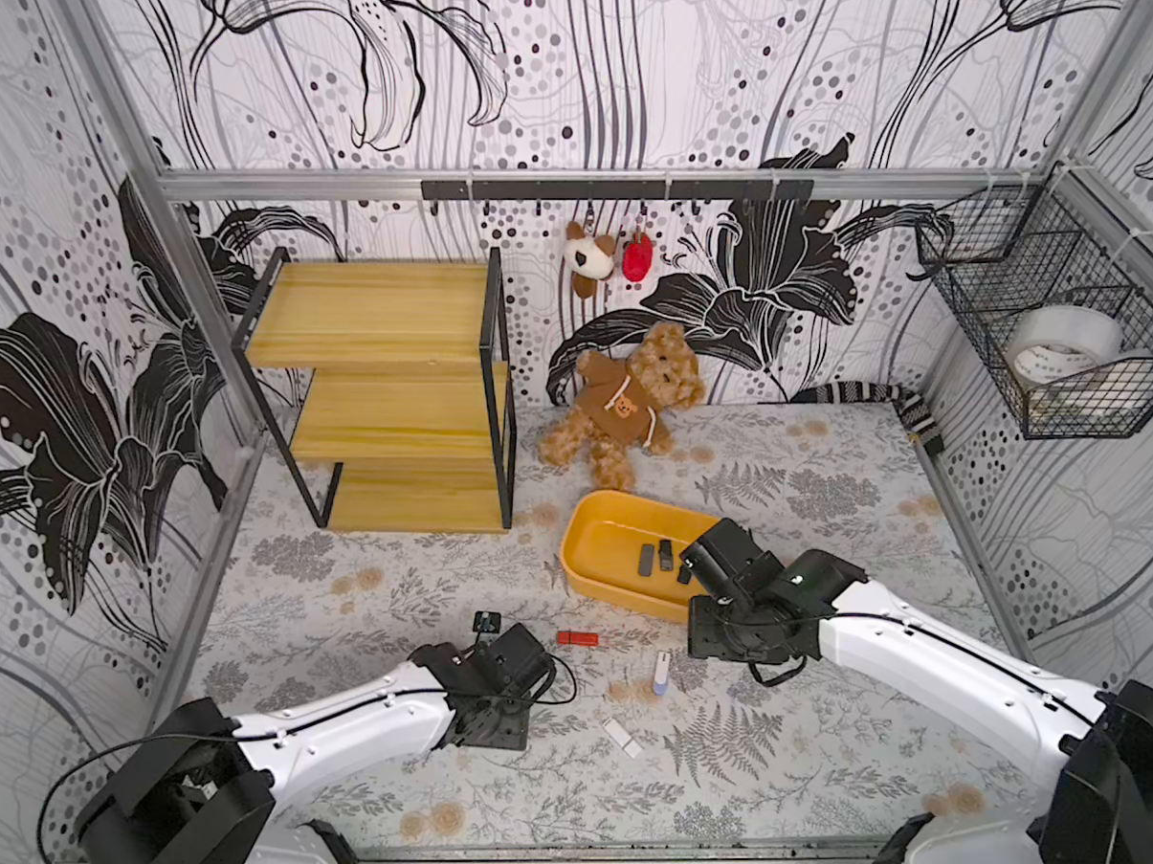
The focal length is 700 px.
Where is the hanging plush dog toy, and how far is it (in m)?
(591, 259), 0.963 m
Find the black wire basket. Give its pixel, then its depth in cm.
(1082, 319), 72.6 cm
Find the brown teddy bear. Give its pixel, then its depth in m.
(627, 405), 1.122 m
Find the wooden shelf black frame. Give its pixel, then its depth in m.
(387, 391), 1.023 m
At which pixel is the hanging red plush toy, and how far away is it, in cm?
(638, 254), 95.9 cm
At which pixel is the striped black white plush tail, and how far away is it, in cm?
(906, 401), 123.4 cm
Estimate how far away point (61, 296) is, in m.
0.781
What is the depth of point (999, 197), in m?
0.936
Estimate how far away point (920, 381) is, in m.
1.234
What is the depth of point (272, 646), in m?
0.960
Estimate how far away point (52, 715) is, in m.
0.787
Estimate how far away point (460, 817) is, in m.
0.821
